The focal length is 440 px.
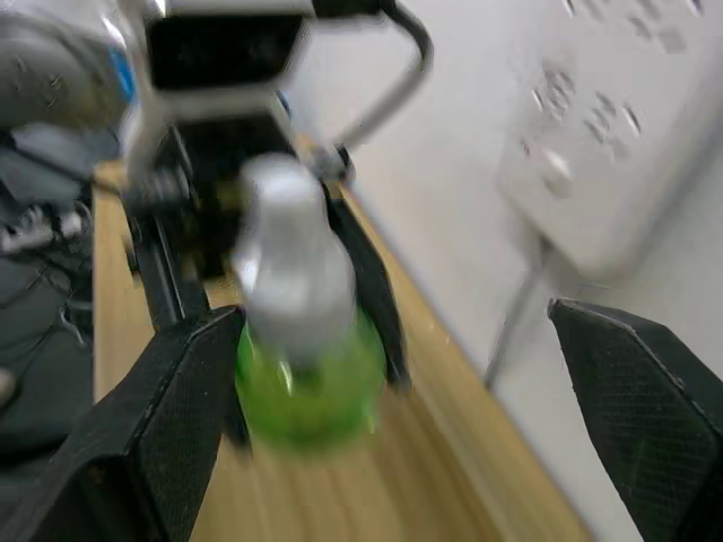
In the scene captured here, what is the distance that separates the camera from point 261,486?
0.312m

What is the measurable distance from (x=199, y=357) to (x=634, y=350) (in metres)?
0.074

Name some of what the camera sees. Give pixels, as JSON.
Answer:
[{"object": "bottle", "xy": [306, 385]}]

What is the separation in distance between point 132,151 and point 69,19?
0.122 metres

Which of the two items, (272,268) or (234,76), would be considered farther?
(234,76)

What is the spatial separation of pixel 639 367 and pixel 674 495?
1.9 cm

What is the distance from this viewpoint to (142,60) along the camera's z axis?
13.1cm

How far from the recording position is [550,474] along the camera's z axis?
1.082 ft

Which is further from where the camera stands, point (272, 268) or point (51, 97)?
point (51, 97)

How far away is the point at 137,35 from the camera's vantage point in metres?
0.126

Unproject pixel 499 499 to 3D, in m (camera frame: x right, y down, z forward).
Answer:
(0.100, 0.166, 0.315)

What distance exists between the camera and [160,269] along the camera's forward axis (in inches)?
5.75

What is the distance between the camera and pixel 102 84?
0.777ft

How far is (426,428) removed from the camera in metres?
0.350

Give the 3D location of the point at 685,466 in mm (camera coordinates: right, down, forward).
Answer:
(46, 28, 62)

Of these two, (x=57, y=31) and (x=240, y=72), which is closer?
(x=240, y=72)

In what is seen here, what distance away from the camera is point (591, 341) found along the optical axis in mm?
86

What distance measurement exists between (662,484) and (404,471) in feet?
0.934
